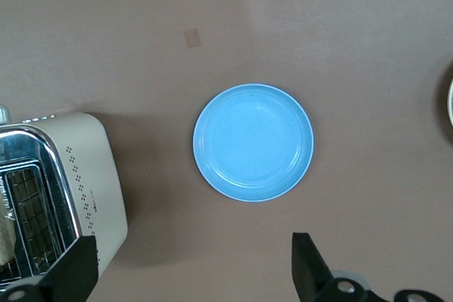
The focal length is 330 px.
Question: Aligning with the blue plate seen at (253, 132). Lateral correction? Vertical correction?
Answer: Correction is 7.0 centimeters to the right and 0.1 centimeters up.

Question: gap between jaw tips and the toaster?
Answer: The toaster is 29.9 centimeters away.

Question: Is the gripper going to be short of the blue plate even after moving 18 centimeters in the direction it points?
Answer: Yes

